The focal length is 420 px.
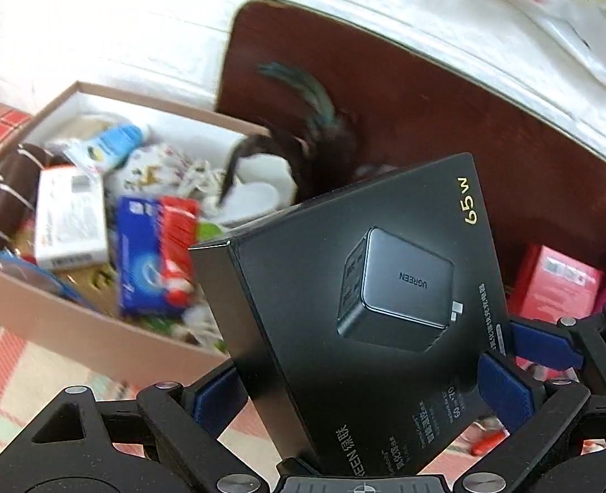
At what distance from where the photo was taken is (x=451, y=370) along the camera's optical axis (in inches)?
5.18

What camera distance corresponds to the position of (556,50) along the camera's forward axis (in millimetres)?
330

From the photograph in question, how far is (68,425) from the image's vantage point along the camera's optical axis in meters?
0.080

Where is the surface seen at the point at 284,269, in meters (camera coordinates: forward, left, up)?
(0.104, 0.005, -0.006)

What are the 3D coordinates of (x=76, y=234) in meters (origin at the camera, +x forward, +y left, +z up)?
(0.325, 0.199, 0.012)

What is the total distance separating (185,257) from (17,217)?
0.608 feet

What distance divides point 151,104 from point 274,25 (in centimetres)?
16.8

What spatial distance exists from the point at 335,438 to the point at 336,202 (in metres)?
0.066

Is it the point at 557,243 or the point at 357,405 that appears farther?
the point at 557,243

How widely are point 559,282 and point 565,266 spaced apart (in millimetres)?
22

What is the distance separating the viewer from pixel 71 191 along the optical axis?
13.84 inches

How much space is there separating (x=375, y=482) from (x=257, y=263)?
5.8cm

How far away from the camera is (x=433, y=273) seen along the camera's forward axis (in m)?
0.128

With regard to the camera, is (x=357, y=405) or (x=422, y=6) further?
(x=422, y=6)

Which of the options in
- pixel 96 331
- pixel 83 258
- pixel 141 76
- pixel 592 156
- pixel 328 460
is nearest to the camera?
pixel 328 460

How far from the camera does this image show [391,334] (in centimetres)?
11.8

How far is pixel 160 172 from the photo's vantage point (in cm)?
38.8

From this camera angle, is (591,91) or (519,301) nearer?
(591,91)

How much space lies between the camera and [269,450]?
342 mm

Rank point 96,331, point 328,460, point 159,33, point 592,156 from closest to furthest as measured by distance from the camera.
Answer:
point 328,460, point 96,331, point 592,156, point 159,33

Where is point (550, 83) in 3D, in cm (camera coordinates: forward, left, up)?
(35.6, -25.2, 17.5)

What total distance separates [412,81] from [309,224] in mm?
335

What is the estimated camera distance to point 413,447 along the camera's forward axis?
0.121m
